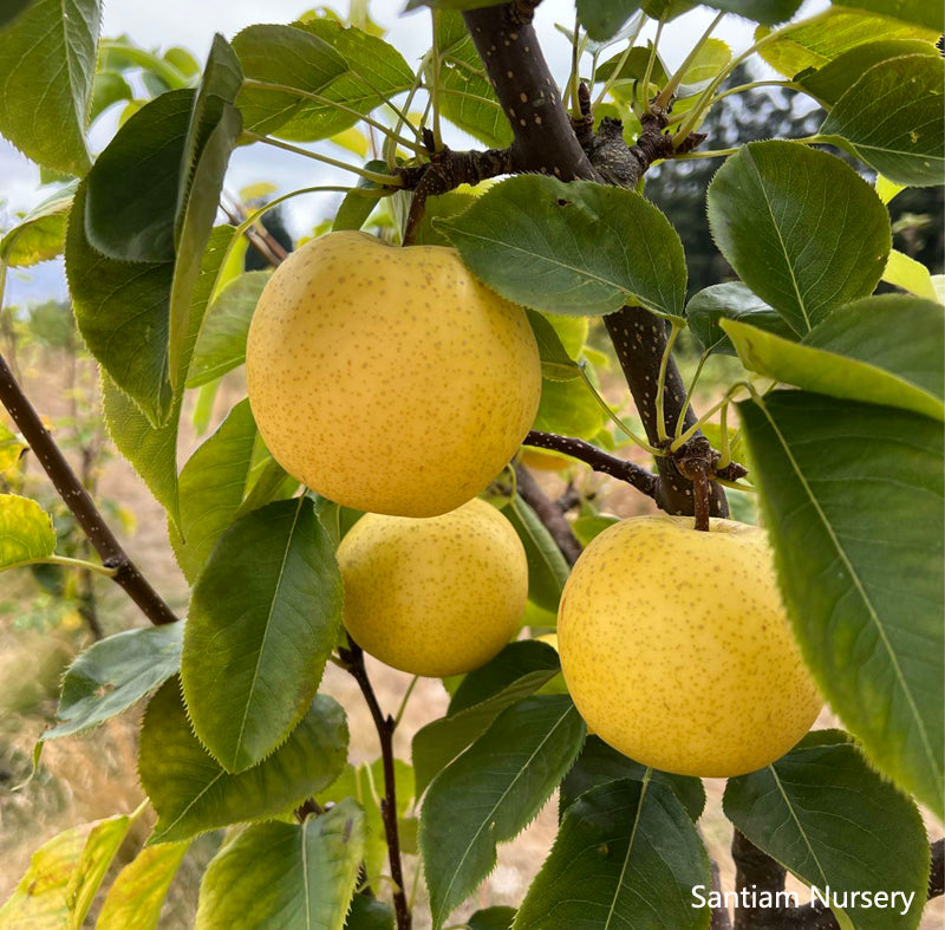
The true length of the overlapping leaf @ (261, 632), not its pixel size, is 82 millimeters.
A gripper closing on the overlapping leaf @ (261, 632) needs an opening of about 43 millimeters.
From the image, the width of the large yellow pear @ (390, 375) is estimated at 77 millimeters.
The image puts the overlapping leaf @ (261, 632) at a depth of 382 millimeters.
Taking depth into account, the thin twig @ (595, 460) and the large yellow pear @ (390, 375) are 140 millimeters apart.
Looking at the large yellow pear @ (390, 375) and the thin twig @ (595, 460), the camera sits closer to the large yellow pear.
